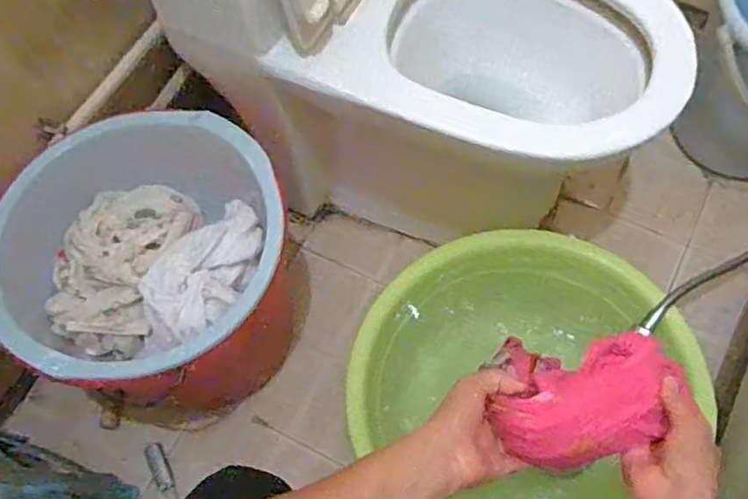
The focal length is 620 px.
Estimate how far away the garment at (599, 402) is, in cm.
53.7
